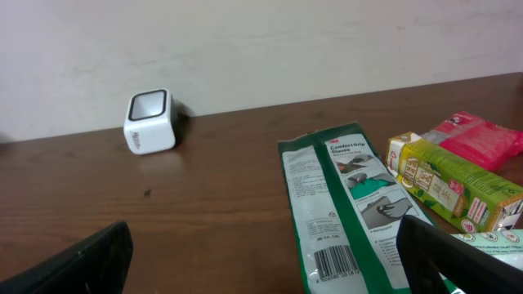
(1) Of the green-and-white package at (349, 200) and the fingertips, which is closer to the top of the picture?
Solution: the green-and-white package at (349, 200)
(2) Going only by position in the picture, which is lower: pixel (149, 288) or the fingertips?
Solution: pixel (149, 288)
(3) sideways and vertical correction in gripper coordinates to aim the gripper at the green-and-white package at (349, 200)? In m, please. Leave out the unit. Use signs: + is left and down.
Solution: (-0.10, 0.12)
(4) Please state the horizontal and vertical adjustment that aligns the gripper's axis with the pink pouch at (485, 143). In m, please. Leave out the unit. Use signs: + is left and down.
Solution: (-0.28, 0.06)
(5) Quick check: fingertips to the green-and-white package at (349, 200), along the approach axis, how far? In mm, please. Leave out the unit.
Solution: 185
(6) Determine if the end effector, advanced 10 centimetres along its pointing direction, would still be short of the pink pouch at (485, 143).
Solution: yes
